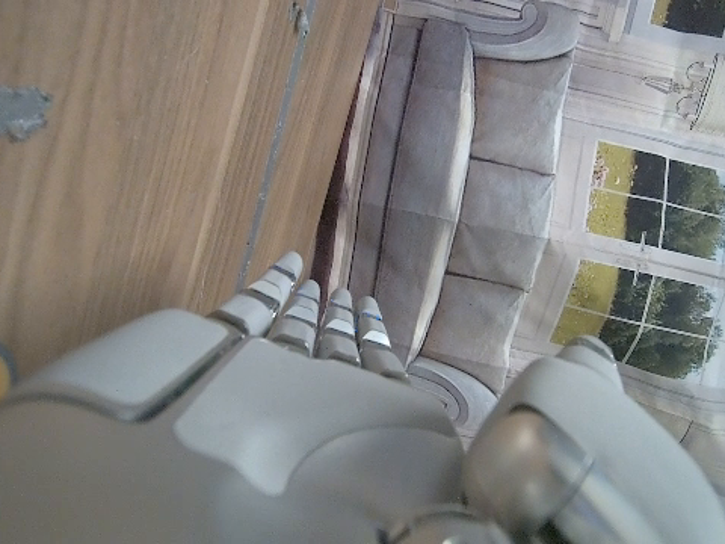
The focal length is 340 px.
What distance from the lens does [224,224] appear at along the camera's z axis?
28.1cm

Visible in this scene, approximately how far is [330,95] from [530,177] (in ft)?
1.090

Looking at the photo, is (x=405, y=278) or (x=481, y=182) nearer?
(x=481, y=182)

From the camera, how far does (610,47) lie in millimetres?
520

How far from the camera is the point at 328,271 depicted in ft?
1.928

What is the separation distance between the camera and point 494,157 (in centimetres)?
53.5

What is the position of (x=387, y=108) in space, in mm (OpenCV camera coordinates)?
(44, -249, 561)

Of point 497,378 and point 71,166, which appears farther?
point 497,378

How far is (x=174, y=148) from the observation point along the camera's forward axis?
20.4cm

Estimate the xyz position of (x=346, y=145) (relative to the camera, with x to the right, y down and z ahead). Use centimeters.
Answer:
(-2.2, -19.0, 56.5)

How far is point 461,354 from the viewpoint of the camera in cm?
57.7

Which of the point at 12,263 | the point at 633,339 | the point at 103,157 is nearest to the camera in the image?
the point at 12,263

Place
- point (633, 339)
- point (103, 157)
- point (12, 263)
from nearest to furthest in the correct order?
point (12, 263)
point (103, 157)
point (633, 339)

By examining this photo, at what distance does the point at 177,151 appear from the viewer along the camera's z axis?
208mm

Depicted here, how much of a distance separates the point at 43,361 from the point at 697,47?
33.59 inches

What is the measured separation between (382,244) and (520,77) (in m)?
0.345

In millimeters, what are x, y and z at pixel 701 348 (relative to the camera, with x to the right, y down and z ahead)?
(571, 119, 494)

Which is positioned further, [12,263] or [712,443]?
[712,443]

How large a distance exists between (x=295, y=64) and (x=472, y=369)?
49.1 cm

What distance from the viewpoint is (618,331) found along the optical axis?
1.675 ft

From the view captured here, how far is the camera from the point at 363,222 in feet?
1.897

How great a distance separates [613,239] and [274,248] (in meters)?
0.521

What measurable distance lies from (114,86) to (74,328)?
0.103 metres
